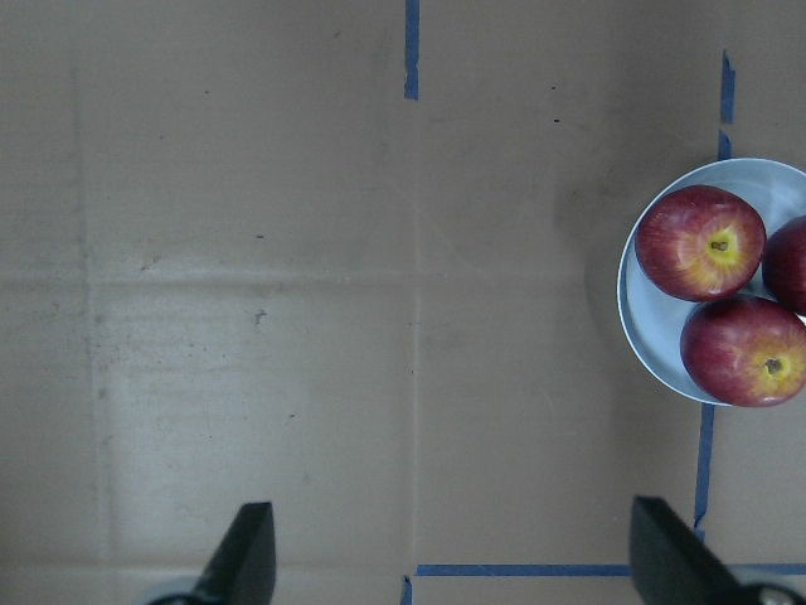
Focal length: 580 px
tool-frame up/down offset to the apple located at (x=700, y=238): 7.7 cm up
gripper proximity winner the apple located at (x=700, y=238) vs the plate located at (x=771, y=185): apple
